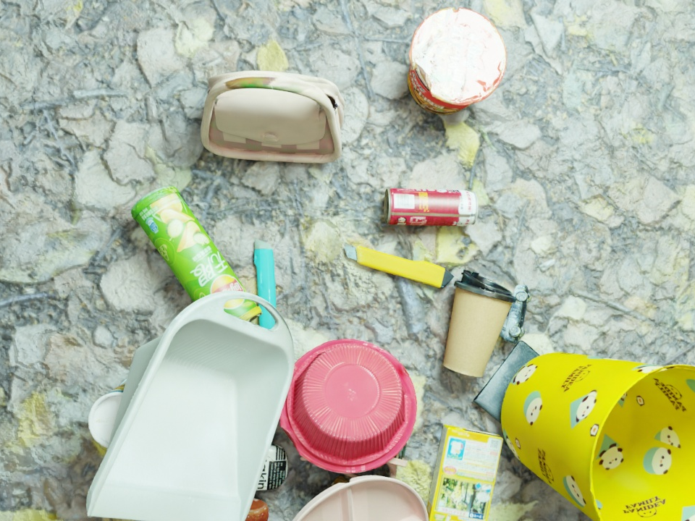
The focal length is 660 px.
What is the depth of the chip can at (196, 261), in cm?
91.2
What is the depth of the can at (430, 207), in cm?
97.8
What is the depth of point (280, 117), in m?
0.812
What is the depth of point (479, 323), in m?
0.920
